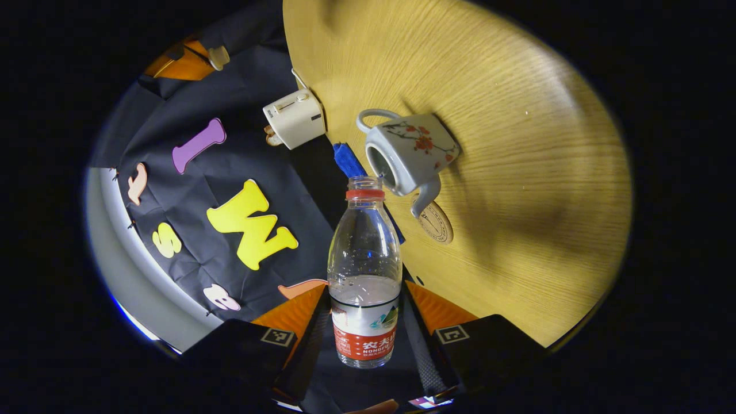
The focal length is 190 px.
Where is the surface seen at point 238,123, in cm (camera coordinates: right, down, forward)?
(-50.8, -38.2, 50.8)

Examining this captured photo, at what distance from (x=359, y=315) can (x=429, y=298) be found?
0.05 meters

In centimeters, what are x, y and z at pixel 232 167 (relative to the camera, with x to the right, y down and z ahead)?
(-52.0, -18.5, 54.2)

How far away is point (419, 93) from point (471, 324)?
187 mm

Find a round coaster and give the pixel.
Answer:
(435,222)

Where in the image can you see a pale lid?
(218, 56)

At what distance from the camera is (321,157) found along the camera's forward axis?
623 mm

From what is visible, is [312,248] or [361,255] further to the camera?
[312,248]

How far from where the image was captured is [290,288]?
0.68 meters

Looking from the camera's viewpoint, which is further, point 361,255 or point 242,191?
point 242,191

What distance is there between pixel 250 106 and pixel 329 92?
1.547ft

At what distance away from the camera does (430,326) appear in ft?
0.23

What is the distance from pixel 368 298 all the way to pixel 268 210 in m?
0.62

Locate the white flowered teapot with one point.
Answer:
(411, 150)

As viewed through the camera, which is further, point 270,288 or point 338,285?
point 270,288

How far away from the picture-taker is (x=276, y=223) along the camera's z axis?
2.022 feet

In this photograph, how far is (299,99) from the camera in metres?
0.38

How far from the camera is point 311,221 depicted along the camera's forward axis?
63.9 centimetres

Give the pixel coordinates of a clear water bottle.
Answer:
(364, 271)

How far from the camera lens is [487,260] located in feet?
0.55

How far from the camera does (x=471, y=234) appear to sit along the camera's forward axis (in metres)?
0.18
